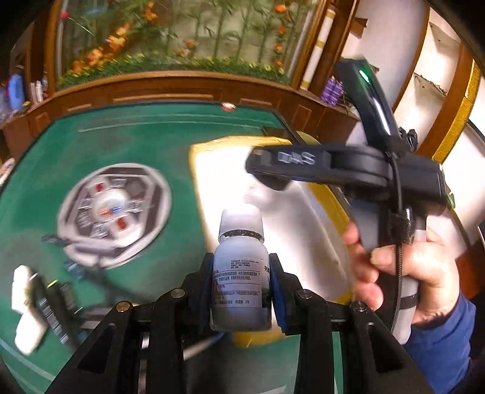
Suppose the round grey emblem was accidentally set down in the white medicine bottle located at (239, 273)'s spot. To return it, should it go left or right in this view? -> left
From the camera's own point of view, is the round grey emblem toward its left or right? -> left
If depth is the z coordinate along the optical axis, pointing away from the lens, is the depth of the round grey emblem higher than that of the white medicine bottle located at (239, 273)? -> yes
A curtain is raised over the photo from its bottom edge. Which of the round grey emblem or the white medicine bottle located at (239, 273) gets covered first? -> the white medicine bottle
